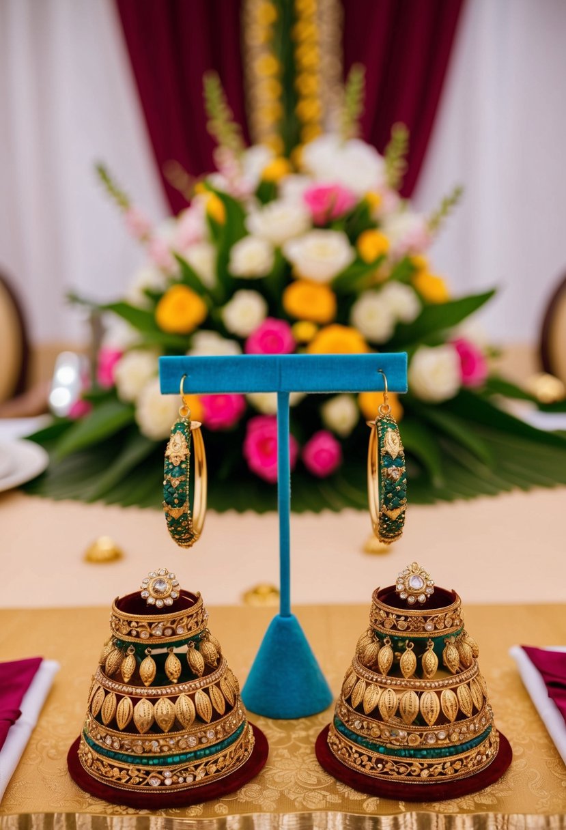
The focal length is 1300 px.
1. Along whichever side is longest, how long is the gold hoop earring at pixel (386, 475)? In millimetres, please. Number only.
64
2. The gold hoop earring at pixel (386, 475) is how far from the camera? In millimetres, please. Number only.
476
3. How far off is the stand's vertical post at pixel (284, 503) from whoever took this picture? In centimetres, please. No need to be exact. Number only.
52
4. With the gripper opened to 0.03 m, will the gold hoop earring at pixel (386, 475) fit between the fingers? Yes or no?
Yes
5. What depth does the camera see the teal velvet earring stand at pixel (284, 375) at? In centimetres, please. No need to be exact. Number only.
50
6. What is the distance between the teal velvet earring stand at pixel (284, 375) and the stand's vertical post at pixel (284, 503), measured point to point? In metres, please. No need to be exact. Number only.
0.05
